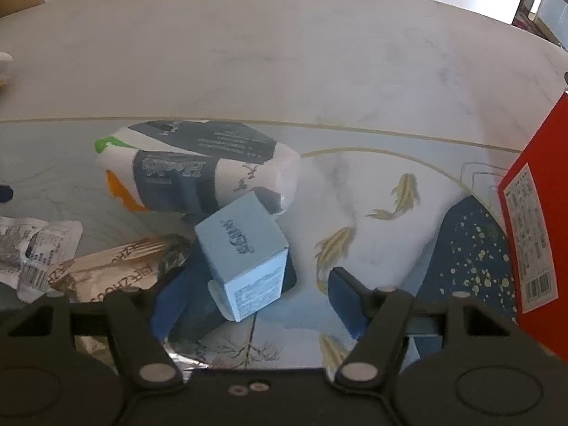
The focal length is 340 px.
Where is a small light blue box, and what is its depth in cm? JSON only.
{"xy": [243, 241], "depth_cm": 13.8}
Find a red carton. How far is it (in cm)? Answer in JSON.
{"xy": [552, 177], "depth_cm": 15.8}
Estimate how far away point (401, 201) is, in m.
0.229
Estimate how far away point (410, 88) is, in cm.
29.4
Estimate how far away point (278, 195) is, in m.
0.159
